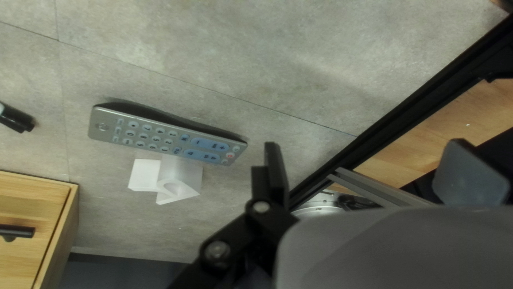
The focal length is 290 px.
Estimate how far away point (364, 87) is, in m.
0.27
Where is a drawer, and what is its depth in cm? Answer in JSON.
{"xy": [38, 200], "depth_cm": 36.9}
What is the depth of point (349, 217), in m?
0.09
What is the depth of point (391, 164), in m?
0.38
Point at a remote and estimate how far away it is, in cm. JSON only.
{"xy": [129, 124], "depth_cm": 26.5}
